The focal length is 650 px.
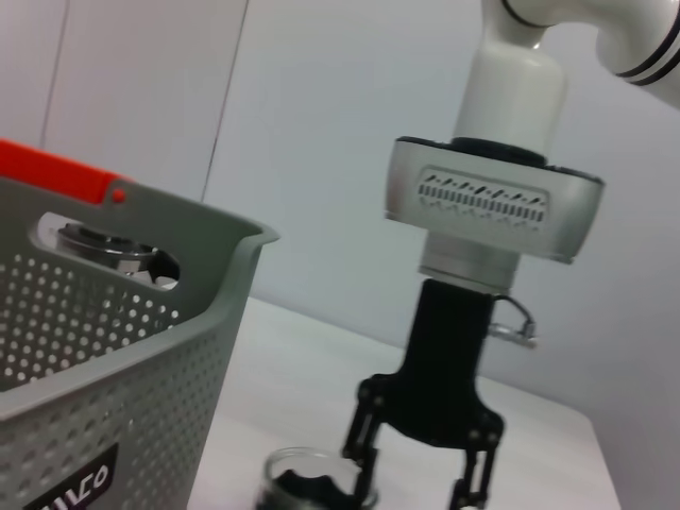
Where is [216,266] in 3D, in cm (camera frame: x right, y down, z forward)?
(-7.4, 0.4, 40.5)

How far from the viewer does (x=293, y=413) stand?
60.9 cm

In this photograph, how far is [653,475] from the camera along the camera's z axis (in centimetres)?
85.5

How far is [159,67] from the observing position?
88.8 centimetres

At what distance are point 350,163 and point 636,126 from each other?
370 mm

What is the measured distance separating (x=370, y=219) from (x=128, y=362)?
699 mm

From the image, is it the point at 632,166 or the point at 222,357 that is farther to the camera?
the point at 632,166

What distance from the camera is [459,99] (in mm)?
868

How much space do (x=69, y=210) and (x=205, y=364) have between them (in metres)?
0.174

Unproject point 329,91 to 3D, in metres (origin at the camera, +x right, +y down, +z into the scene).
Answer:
(-0.005, -0.235, 0.908)

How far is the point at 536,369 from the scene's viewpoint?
0.879 metres

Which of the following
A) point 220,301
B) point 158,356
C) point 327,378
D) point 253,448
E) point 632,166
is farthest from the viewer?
point 632,166

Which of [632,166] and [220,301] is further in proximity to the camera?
[632,166]

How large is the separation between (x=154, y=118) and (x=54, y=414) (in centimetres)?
76.6

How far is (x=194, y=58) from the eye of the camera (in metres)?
0.916

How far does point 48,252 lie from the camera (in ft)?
1.452

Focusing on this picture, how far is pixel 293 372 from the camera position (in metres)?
0.712

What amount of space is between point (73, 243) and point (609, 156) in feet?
2.121

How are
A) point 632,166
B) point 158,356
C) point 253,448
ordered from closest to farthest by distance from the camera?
1. point 158,356
2. point 253,448
3. point 632,166

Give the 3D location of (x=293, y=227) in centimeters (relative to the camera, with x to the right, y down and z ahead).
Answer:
(-5.8, -4.6, 94.4)

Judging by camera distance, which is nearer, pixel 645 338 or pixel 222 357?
pixel 222 357

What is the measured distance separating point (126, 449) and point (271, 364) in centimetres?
44.6

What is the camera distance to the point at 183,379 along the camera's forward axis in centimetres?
30.9
